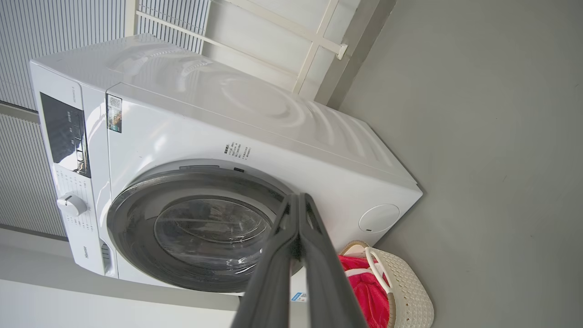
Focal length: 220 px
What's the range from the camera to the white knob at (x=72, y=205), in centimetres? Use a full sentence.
The white knob at (x=72, y=205) lies at roughly 47.8 cm from the camera.
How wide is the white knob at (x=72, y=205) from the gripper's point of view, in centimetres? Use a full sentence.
Side to side, the width of the white knob at (x=72, y=205) is about 5.2 cm.
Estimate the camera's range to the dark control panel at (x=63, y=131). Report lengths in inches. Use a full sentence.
Seen from the camera, the dark control panel at (x=63, y=131) lies at a depth of 15.9 in.
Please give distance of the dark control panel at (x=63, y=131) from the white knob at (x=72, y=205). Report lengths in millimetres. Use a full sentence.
The actual distance between the dark control panel at (x=63, y=131) and the white knob at (x=72, y=205) is close to 179 mm.
